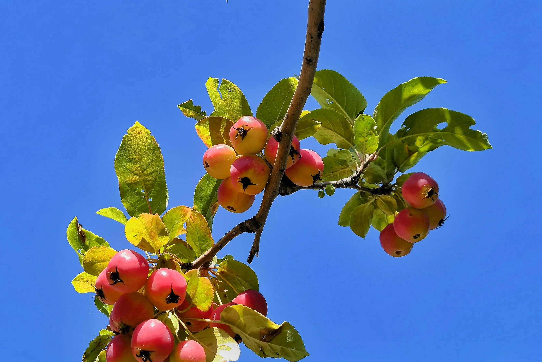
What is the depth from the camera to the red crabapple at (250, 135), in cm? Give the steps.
Opposite edges: (247, 115), (247, 155)
Physical size parallel to the image plane ≈ 2.4 cm
Size in the image = 155 - 115 = 40 px
Focal length ≈ 720 px
Distance from the camera = focal length × physical size / size in the image = 720 × 2.4 / 40 = 43.2 cm
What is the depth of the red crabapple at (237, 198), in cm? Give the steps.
Opposite edges: (218, 187), (249, 208)
Physical size parallel to the image plane ≈ 2.3 cm
Size in the image = √((249 - 218)² + (208 - 187)²) = 37 px
Distance from the camera = focal length × physical size / size in the image = 720 × 2.3 / 37 = 44.8 cm
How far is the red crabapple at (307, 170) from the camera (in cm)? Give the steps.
Opposite edges: (317, 153), (294, 184)
Physical size parallel to the image plane ≈ 2.3 cm
Size in the image = √((317 - 294)² + (184 - 153)²) = 39 px
Distance from the camera = focal length × physical size / size in the image = 720 × 2.3 / 39 = 42.5 cm
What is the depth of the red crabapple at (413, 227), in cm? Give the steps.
Opposite edges: (393, 224), (429, 224)
Physical size parallel to the image plane ≈ 2.3 cm
Size in the image = 429 - 393 = 36 px
Distance from the camera = focal length × physical size / size in the image = 720 × 2.3 / 36 = 46.0 cm
